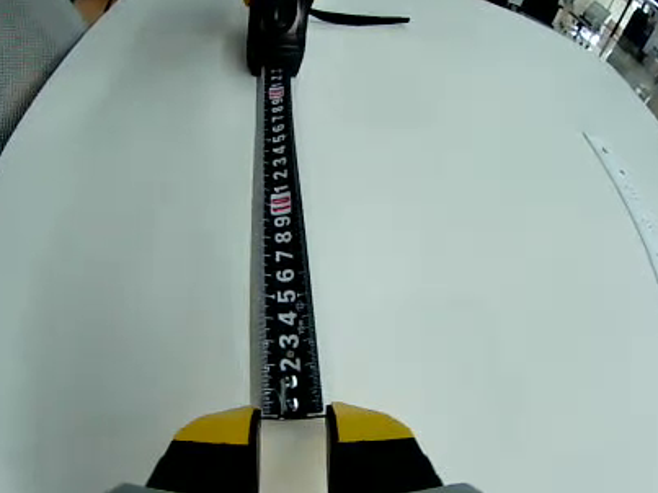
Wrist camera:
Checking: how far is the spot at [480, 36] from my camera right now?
39.2 centimetres
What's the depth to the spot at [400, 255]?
18.2 centimetres
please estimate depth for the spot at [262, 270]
15.7 centimetres
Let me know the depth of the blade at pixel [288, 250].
16.1 centimetres
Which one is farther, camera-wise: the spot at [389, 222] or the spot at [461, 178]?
the spot at [461, 178]
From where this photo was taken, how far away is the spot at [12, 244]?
13.8 centimetres
